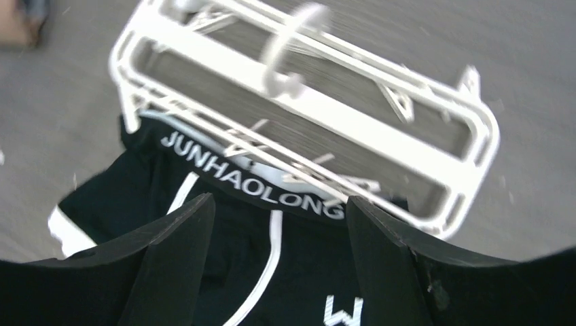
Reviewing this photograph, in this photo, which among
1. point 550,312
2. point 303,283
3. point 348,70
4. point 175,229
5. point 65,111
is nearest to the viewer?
point 550,312

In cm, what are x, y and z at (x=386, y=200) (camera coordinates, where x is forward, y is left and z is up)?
(27.8, -9.7, -3.2)

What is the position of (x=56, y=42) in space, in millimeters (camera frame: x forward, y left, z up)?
(345, 271, 148)

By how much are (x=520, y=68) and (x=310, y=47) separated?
203 millimetres

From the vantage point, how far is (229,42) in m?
0.318

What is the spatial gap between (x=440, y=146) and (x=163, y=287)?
0.889ft

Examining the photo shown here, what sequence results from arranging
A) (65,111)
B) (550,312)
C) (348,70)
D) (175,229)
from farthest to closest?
(65,111)
(348,70)
(175,229)
(550,312)

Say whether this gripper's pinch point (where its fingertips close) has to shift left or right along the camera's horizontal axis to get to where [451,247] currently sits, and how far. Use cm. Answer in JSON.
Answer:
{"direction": "right", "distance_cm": 5.0}

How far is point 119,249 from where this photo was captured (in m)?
0.079

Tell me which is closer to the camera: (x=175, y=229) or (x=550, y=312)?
(x=550, y=312)

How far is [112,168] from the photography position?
1.016 feet

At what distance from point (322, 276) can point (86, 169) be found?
0.906 feet

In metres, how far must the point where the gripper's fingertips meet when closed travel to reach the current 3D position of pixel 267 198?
0.130

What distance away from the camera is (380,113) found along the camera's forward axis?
289mm

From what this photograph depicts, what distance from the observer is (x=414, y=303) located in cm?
7.5

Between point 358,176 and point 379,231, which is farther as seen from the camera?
point 358,176

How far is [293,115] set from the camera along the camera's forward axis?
300mm

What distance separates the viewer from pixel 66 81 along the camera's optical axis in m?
0.337

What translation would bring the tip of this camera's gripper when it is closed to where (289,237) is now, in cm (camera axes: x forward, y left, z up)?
(12.3, -0.7, -4.7)

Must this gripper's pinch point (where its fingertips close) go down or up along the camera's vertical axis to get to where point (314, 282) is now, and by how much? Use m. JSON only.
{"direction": "down", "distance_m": 0.088}

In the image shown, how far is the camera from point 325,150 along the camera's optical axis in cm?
29.1

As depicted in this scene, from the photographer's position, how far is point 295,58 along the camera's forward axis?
30.6cm

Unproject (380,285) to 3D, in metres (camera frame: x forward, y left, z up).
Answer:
(0.100, -0.033, -0.041)

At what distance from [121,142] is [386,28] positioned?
0.302 m

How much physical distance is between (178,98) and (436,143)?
265 millimetres

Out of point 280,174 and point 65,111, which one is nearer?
point 280,174

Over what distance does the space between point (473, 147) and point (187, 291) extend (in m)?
0.276
